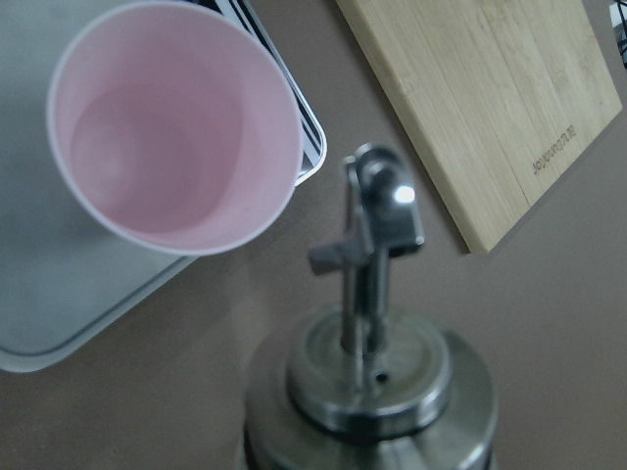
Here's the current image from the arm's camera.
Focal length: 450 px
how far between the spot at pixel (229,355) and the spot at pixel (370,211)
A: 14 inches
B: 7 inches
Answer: B
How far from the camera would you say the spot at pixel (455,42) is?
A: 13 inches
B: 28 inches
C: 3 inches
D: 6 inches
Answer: A
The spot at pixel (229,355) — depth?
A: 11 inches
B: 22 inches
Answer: A
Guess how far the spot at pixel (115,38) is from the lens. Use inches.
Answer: 5 inches
